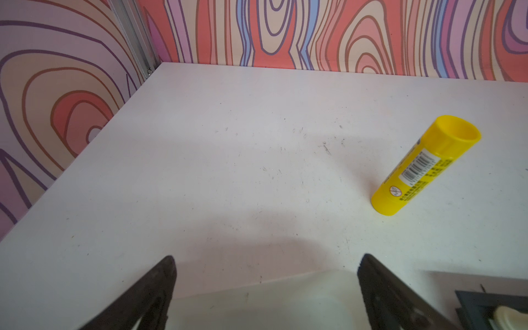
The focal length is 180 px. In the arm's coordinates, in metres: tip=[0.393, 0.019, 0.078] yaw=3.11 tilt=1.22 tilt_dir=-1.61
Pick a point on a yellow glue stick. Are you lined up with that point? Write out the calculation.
Yellow glue stick: at (451, 135)
Going straight down, the gripper lands at: (261, 292)
Offset right in the picture ≈ 0.117 m
Offset up in the picture ≈ 0.063 m
Picture right, in the arm's axes = (cos(yaw), sin(yaw)) = (cos(3.11), sin(3.11)) = (-1.000, 0.032)
Picture up, in the arm's axes = (-sin(yaw), cos(yaw)) = (-0.032, -1.000)
Move = offset right · picture right + offset up · picture up = 0.117 · (-1.000, 0.032) + 0.063 · (-0.032, -1.000) = (-0.119, -0.059) m
Target = tip + move = (0.393, 0.019) + (-0.119, -0.059) = (0.274, -0.040) m
Length of the move = √((-0.119)² + (-0.059)²) = 0.133 m
Lined up (within 0.02 m)? 0.133 ≥ 0.02, so no
